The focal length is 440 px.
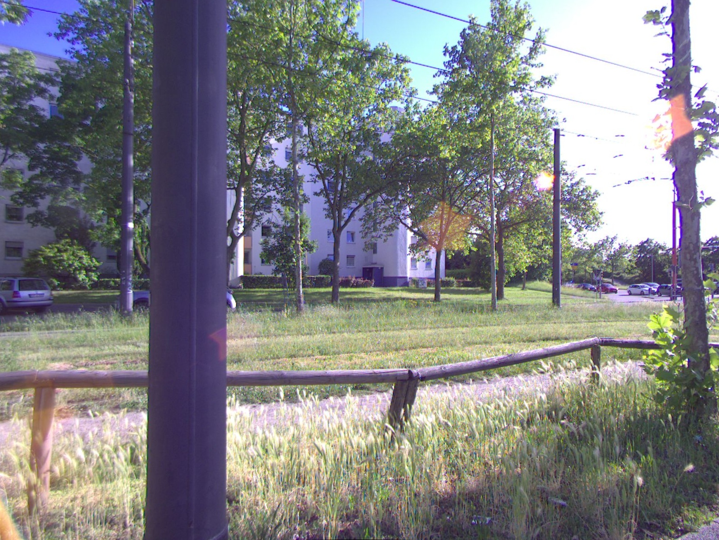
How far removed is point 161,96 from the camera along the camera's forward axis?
185 cm

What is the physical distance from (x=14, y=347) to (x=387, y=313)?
9.07 m

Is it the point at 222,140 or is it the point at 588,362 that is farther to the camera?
the point at 588,362

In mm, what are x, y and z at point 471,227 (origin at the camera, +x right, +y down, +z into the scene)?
(10105, -3722, 39949)

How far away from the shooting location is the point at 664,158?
4.49m

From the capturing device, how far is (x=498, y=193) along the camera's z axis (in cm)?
3350

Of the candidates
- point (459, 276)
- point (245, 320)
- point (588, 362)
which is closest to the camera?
point (588, 362)

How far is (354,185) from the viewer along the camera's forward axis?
29065mm

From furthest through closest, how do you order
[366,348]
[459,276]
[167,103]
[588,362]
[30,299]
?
[459,276] → [30,299] → [366,348] → [588,362] → [167,103]

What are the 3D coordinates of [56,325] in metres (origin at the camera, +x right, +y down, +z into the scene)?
(-7.85, 1.39, 11.53)

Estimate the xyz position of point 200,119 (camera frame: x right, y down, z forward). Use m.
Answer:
(-0.66, -0.60, 1.85)

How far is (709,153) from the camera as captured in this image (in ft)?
13.6

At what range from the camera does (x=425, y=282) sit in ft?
175

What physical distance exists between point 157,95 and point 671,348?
4840 mm

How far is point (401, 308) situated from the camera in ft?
55.7

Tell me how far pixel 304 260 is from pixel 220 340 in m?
34.7

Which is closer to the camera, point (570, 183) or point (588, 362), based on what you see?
point (588, 362)

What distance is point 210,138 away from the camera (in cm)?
197

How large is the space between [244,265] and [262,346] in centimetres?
3893

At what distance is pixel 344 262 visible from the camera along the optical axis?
52.7 m

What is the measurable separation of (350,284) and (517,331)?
105 feet

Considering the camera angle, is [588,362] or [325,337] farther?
[325,337]

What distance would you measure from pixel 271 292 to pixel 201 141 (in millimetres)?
30257
